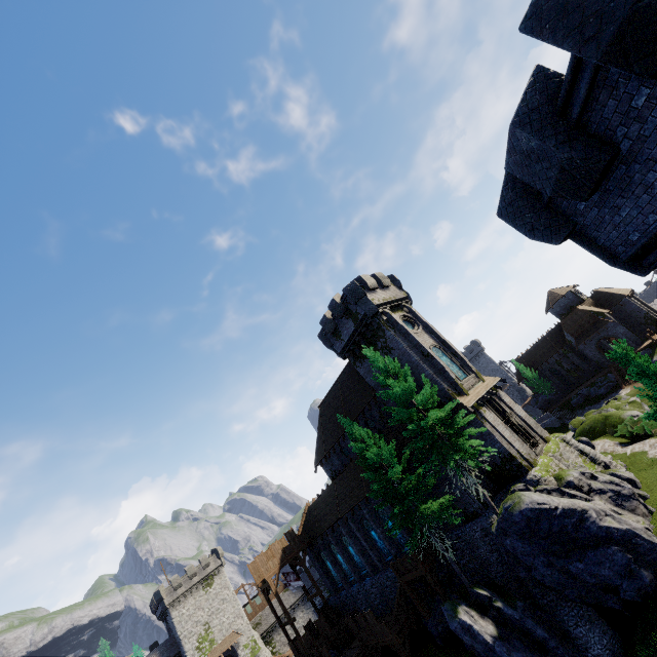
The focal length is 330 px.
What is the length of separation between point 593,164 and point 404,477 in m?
22.3

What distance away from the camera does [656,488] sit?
837 inches

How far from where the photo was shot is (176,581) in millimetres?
55531

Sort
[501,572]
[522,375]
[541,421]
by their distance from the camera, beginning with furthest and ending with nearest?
[522,375], [541,421], [501,572]

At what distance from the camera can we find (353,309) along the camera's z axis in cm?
3023

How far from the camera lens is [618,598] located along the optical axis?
1681 centimetres

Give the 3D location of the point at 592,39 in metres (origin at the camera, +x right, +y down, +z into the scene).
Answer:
(3.24, -3.55, 4.03)

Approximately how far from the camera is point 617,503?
19.8m

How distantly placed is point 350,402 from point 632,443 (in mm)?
25788

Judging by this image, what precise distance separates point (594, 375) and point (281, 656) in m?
68.1

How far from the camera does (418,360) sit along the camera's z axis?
27328 millimetres

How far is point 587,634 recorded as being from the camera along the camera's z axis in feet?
58.1

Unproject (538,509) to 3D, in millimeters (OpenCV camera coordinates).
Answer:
(11513, 9937, 18016)

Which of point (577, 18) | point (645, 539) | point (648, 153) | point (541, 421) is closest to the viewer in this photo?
point (577, 18)

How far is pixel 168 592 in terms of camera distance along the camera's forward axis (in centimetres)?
5459

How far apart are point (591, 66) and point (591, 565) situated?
72.8 feet

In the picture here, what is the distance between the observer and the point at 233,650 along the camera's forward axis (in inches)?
2115

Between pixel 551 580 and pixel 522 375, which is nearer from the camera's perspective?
pixel 551 580

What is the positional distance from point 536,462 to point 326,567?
1096 inches

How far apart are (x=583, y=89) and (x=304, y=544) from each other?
4282 cm

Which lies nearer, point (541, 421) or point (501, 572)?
point (501, 572)

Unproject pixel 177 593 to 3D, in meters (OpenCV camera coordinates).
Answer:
(-25.29, 44.33, 54.88)

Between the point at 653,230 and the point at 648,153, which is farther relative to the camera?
the point at 653,230
